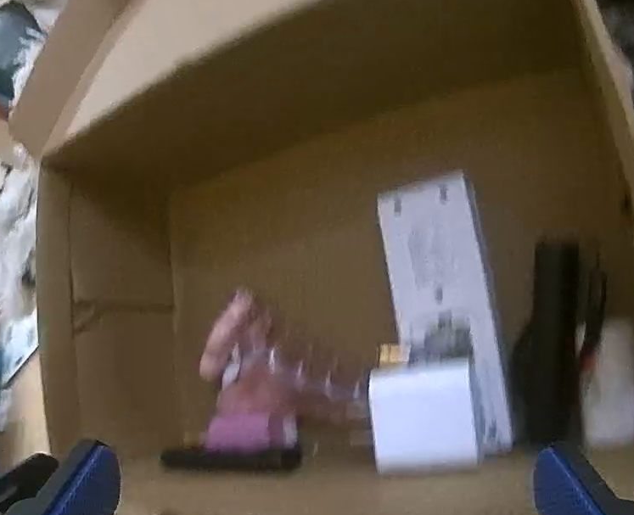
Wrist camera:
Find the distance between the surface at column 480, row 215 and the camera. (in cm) 23.6cm
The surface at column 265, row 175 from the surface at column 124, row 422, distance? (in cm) 16.9cm
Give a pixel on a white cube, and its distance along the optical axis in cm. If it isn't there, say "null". column 423, row 417, 19.3cm
